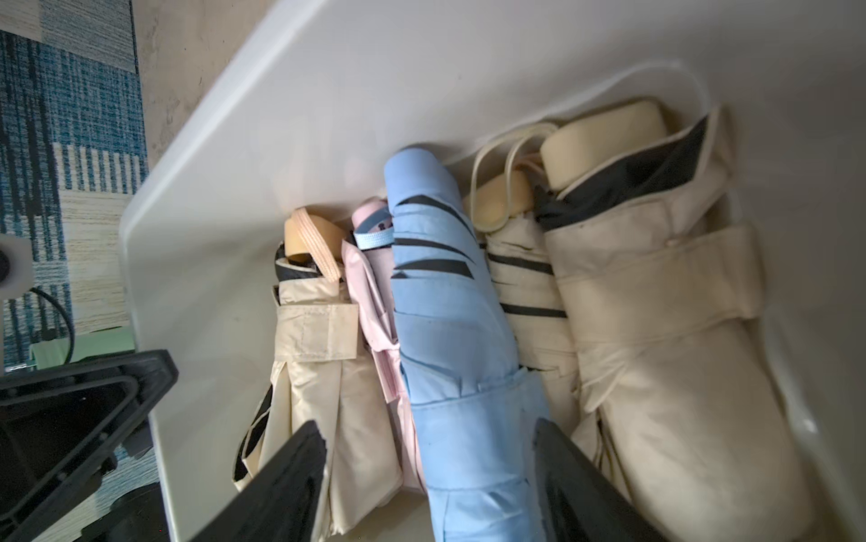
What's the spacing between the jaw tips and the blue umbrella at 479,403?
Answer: Around 35 mm.
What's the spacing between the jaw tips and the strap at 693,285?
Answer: Around 108 mm.
